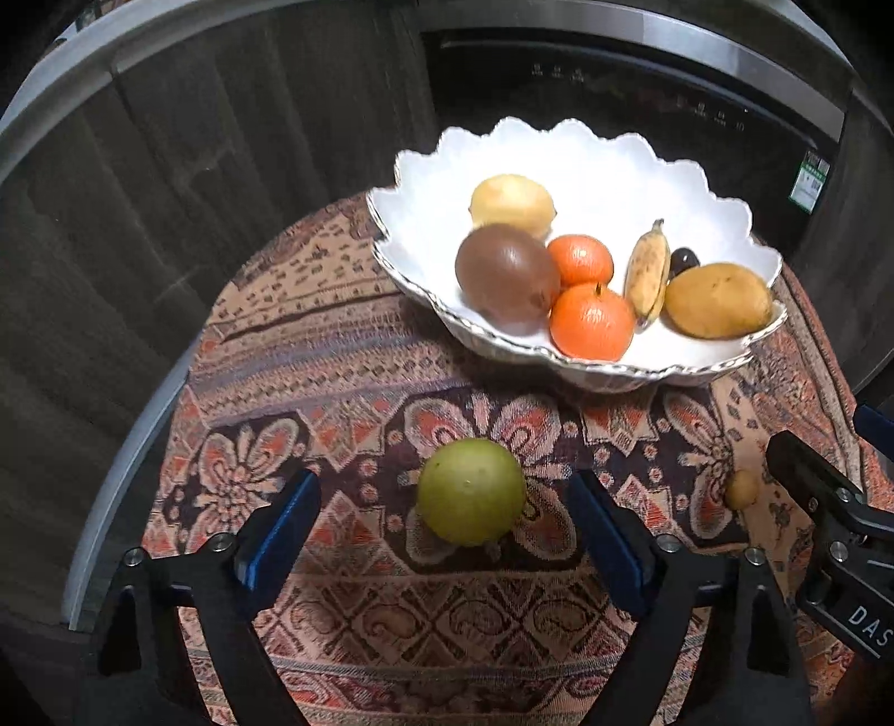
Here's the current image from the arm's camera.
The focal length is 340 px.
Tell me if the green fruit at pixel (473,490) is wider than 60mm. no
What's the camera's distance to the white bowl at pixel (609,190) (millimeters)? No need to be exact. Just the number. 246
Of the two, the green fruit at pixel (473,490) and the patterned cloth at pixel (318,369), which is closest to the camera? green fruit
